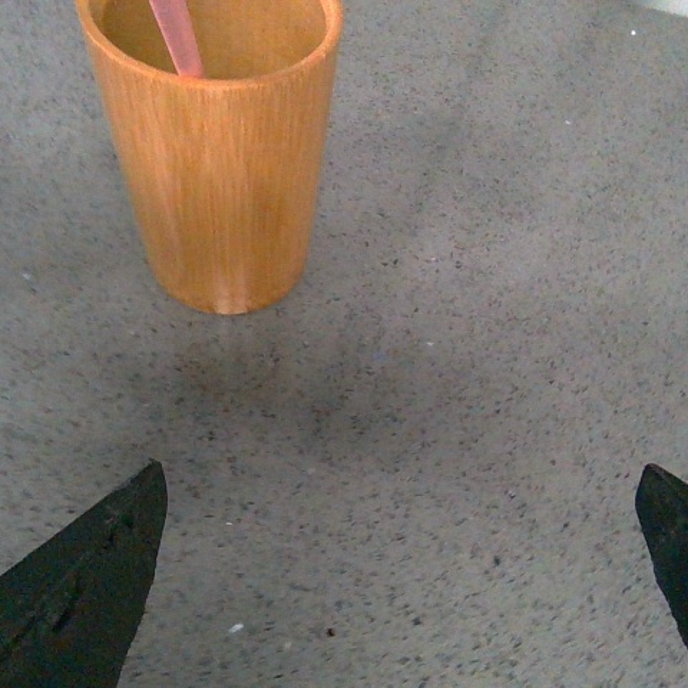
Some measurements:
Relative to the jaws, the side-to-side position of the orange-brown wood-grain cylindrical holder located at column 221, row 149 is 4.7 cm to the left.
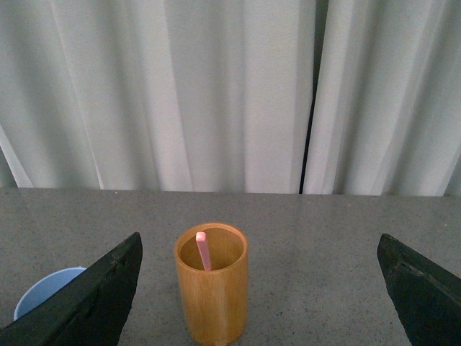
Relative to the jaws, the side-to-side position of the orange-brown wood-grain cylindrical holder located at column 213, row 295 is 2.7 cm to the left.
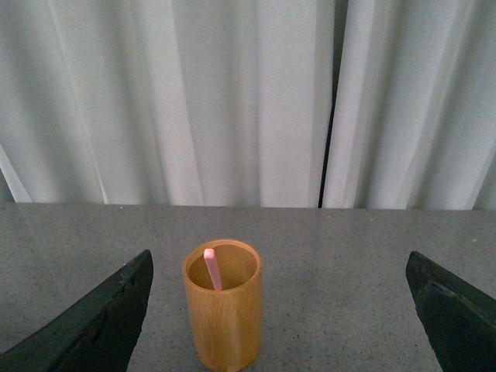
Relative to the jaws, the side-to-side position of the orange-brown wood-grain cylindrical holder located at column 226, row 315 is 3.0 cm to the left.
